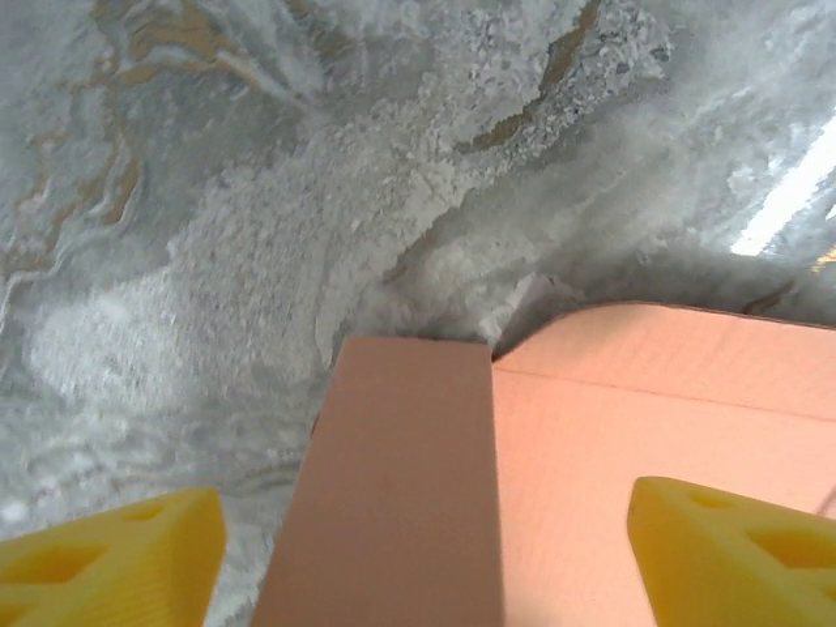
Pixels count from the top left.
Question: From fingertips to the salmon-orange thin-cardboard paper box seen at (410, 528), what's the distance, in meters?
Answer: about 0.005 meters

